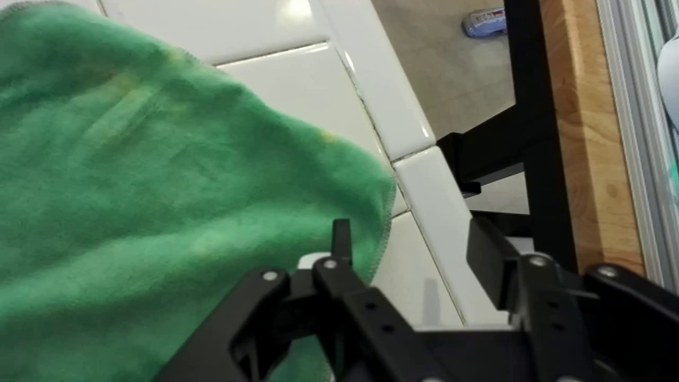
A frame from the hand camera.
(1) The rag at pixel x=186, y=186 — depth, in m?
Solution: 0.183m
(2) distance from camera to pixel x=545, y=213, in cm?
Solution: 43.3cm
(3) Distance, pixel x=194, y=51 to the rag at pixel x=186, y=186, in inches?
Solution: 3.0in
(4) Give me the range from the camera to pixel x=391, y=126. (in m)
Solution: 0.237m
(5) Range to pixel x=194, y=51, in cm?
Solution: 20.6cm
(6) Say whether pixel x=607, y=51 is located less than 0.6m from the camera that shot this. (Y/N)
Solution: Y
